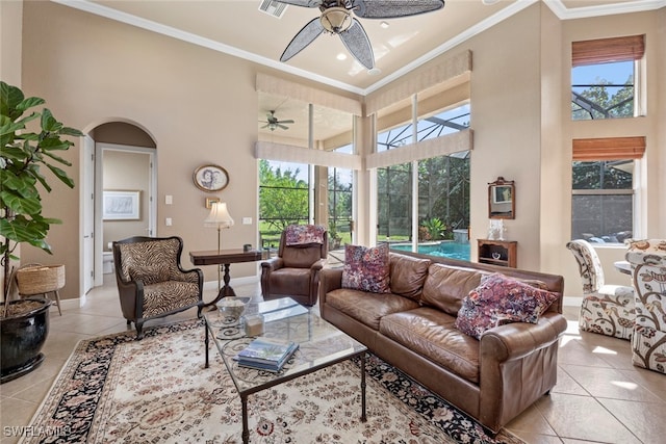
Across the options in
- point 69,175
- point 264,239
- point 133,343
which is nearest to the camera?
point 133,343

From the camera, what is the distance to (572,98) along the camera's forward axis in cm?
396

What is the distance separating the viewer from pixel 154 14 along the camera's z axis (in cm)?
387

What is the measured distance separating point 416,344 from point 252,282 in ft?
11.8

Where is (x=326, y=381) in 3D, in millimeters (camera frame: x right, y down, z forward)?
(-49, 1159, 2082)

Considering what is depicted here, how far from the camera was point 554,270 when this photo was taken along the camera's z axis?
12.2 ft

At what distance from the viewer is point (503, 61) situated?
388 centimetres

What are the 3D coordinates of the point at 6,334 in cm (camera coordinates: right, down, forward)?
(-236, 81, 207)

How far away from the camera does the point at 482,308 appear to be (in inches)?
72.4

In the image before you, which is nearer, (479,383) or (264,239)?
(479,383)

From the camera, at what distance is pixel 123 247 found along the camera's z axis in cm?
306

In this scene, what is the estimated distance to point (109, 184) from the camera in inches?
248

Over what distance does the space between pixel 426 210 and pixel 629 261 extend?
3.03m

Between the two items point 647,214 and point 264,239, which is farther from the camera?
point 264,239

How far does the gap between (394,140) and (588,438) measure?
16.6 feet

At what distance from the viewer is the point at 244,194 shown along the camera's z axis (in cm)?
484

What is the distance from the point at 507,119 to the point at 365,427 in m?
3.99

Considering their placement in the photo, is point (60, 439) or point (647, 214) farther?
point (647, 214)

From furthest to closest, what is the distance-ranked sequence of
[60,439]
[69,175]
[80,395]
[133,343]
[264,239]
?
[264,239], [69,175], [133,343], [80,395], [60,439]

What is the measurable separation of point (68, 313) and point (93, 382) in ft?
6.59

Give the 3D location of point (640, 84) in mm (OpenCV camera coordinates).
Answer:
(4100, -1831, 3812)

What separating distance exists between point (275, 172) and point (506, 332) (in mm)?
4719

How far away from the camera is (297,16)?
3834mm
